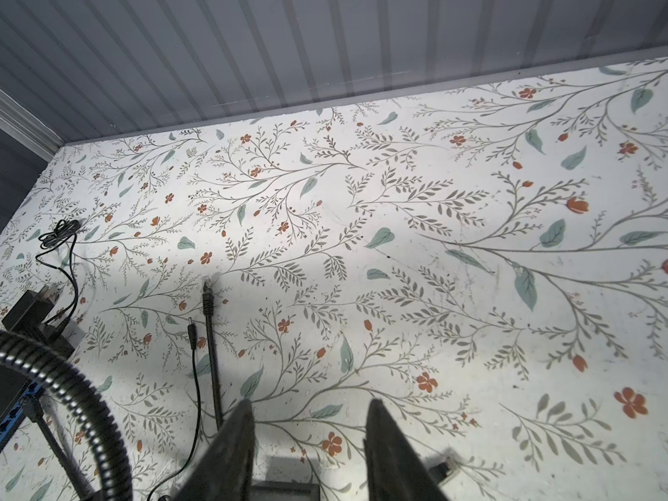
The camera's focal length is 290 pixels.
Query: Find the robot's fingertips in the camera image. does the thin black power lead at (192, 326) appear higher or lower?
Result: Higher
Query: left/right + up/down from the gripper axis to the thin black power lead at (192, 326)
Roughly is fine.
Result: 0.13 metres to the left, 0.13 metres down
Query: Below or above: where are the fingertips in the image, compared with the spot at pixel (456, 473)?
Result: Above
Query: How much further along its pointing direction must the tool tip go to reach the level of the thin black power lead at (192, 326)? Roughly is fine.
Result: Roughly 0.19 metres
